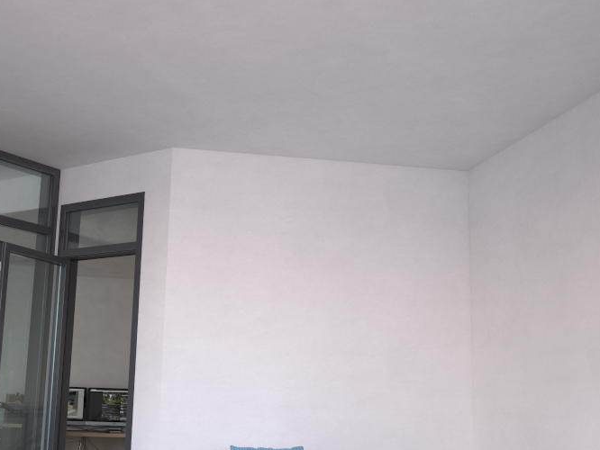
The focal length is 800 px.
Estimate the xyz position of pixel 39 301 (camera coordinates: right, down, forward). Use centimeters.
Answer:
(-195, 57, 583)

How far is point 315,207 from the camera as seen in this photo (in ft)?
19.6

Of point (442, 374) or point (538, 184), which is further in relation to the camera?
point (442, 374)

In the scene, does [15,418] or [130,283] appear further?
[130,283]

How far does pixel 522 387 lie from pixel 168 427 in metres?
2.36

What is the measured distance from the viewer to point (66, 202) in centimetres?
629

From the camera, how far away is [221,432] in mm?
5468

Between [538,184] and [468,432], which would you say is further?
[468,432]

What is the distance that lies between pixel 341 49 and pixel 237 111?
43.0 inches

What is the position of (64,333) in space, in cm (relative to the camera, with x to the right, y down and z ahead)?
(-181, 83, 601)

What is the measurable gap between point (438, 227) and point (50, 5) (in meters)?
3.48

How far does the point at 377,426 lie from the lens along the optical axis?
5.74m

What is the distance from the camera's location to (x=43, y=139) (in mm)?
5652

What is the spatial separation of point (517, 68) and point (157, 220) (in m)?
2.69

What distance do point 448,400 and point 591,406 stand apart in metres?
1.48

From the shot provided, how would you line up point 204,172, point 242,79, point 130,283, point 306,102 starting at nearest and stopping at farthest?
point 242,79
point 306,102
point 204,172
point 130,283

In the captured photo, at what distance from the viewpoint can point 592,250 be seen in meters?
4.67

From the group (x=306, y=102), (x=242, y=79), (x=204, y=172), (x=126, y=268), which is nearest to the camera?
(x=242, y=79)

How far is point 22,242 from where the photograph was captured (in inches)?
237

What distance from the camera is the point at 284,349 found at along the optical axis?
18.7 ft

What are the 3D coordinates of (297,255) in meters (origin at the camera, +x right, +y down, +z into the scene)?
(-0.02, 0.22, 5.86)

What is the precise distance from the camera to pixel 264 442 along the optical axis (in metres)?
5.52

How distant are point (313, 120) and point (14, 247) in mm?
2301
